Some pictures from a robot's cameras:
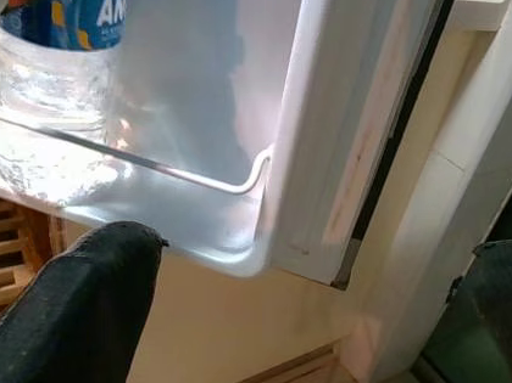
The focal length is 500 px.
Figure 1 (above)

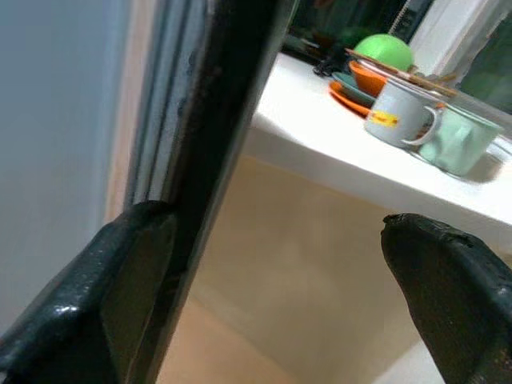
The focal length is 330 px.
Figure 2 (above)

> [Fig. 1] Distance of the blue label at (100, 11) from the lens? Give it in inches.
approx. 9.9 inches
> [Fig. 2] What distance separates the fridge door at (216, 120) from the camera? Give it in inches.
approx. 3.6 inches
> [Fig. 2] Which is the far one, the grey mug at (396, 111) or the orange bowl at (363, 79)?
the orange bowl
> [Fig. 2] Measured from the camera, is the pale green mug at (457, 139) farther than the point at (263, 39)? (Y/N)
Y
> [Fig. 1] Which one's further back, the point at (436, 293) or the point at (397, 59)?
the point at (436, 293)
